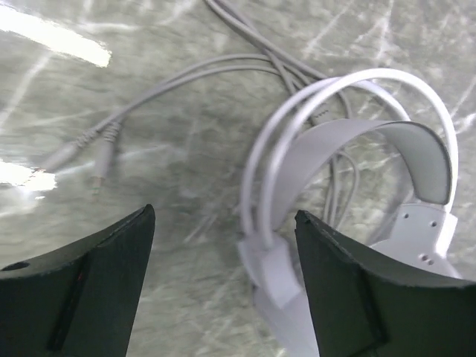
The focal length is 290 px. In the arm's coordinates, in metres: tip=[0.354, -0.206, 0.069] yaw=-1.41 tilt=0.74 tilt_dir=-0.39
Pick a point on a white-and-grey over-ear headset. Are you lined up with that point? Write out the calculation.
White-and-grey over-ear headset: at (425, 224)
Where the gripper would land if lowered straight down: (193, 185)
Error right in the image ~ 0.183 m
Error up in the image ~ -0.041 m
Image right, in the arm's axes = (cos(yaw), sin(yaw)) = (cos(-1.41), sin(-1.41)) = (0.160, -0.987)
Image up, in the arm's axes = (-sin(yaw), cos(yaw)) = (0.987, 0.160)
Move = error right * image right + error up * image up = 0.183 * (0.160, -0.987) + (-0.041) * (0.987, 0.160) = (-0.011, -0.187) m
New position = tip + move = (0.354, -0.206) + (-0.011, -0.187) = (0.343, -0.393) m
Distance to move = sqrt((-0.011)**2 + (-0.187)**2) = 0.187 m
Lined up (within 0.02 m)? 0.187 >= 0.02, so no
